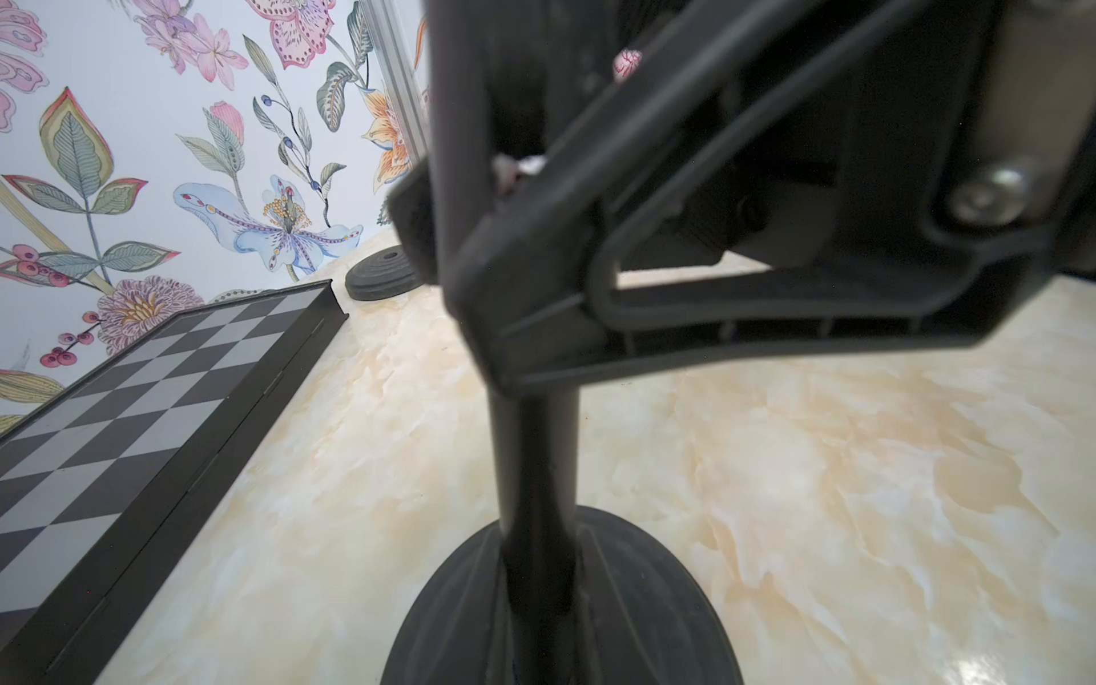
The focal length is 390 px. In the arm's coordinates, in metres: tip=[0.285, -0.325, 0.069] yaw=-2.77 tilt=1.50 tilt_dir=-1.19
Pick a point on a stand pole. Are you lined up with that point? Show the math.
Stand pole: at (534, 567)
Where the gripper would land if lowered vertically: (579, 668)
Error right in the picture ≈ 0.002 m
Error up in the picture ≈ -0.016 m, ignoring height (the point only appears above the landing spot because of the viewpoint)
Picture right, in the arm's axes = (cos(yaw), sin(yaw)) = (cos(-2.77), sin(-2.77)) = (-0.932, -0.363)
Picture up, in the arm's axes = (-sin(yaw), cos(yaw)) = (0.363, -0.932)
Move = error right · picture right + error up · picture up = 0.002 · (-0.932, -0.363) + (-0.016) · (0.363, -0.932) = (-0.008, 0.014) m
Target = tip + move = (0.285, -0.325) + (-0.008, 0.014) = (0.277, -0.311) m
Length of the move = √((-0.008)² + 0.014²) = 0.016 m
Lined up (within 0.02 m)? 0.016 < 0.02, so yes
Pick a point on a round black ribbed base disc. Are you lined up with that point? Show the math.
Round black ribbed base disc: at (382, 277)
Where the gripper would land if lowered vertically: (579, 668)
Error right in the picture ≈ -0.175 m
Error up in the picture ≈ 0.318 m
Picture right, in the arm's axes = (cos(yaw), sin(yaw)) = (cos(-2.77), sin(-2.77)) = (-0.932, -0.363)
Picture up, in the arm's axes = (-sin(yaw), cos(yaw)) = (0.363, -0.932)
Move = error right · picture right + error up · picture up = -0.175 · (-0.932, -0.363) + 0.318 · (0.363, -0.932) = (0.279, -0.233) m
Target = tip + move = (0.285, -0.325) + (0.279, -0.233) = (0.564, -0.558) m
Length of the move = √(0.279² + (-0.233)²) = 0.363 m
Lined up (within 0.02 m)? 0.363 ≥ 0.02, so no
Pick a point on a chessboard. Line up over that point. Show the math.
Chessboard: at (123, 462)
Where the gripper would land if lowered vertically: (579, 668)
Error right in the picture ≈ -0.222 m
Error up in the picture ≈ 0.081 m
Picture right, in the arm's axes = (cos(yaw), sin(yaw)) = (cos(-2.77), sin(-2.77)) = (-0.932, -0.363)
Picture up, in the arm's axes = (-sin(yaw), cos(yaw)) = (0.363, -0.932)
Move = error right · picture right + error up · picture up = -0.222 · (-0.932, -0.363) + 0.081 · (0.363, -0.932) = (0.236, 0.005) m
Target = tip + move = (0.285, -0.325) + (0.236, 0.005) = (0.521, -0.320) m
Length of the move = √(0.236² + 0.005²) = 0.236 m
Lined up before moving (within 0.02 m)? 0.236 ≥ 0.02, so no
